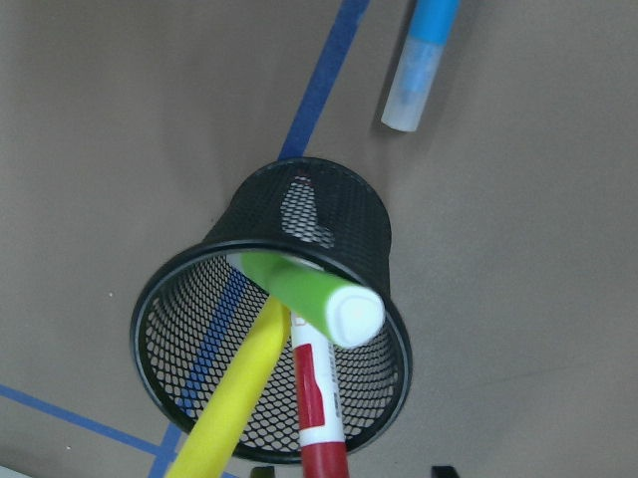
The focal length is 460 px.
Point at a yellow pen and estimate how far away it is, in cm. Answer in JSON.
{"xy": [239, 397], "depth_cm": 14.0}
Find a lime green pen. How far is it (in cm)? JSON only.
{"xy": [308, 294], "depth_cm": 12.1}
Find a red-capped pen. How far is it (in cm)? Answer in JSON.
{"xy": [321, 453], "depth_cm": 13.6}
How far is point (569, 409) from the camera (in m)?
0.258
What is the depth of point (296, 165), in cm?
20.7
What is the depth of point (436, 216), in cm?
21.8
